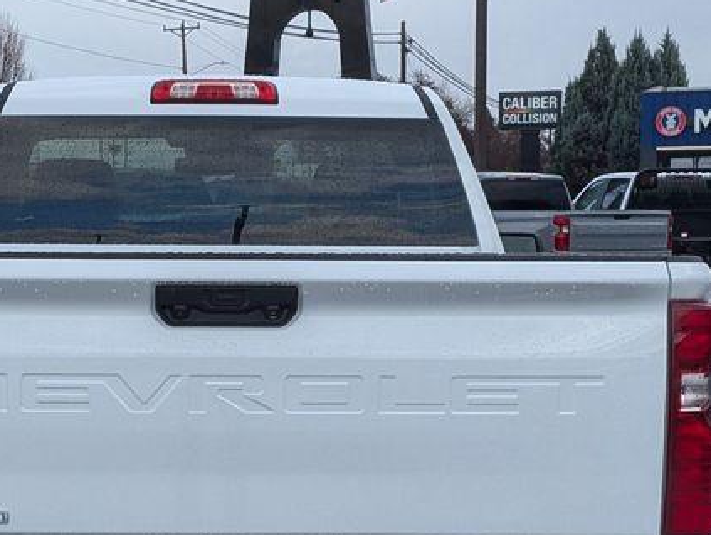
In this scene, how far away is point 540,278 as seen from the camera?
3.77 m

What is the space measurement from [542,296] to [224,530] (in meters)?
0.80

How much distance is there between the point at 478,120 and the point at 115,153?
3523 cm

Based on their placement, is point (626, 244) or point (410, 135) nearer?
point (410, 135)

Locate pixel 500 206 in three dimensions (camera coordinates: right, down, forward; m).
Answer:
(1.71, -0.72, 22.21)

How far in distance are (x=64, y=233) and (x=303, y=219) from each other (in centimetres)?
68

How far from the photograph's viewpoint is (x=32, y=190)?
5242mm

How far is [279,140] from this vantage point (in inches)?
213

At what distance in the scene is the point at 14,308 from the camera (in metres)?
3.70

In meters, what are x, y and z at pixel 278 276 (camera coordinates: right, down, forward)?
(-0.16, 0.02, 3.74)

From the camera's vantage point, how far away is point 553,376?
149 inches

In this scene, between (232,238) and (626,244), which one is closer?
(232,238)

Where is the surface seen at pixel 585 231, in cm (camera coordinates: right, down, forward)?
(274, -42, 2238)

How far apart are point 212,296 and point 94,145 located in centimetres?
173

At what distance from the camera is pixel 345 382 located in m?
3.75

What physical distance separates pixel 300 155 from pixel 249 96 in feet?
0.86

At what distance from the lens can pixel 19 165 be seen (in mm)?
5318

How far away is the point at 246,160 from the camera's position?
536 centimetres

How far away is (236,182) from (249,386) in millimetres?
1655

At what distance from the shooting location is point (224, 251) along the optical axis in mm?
3844
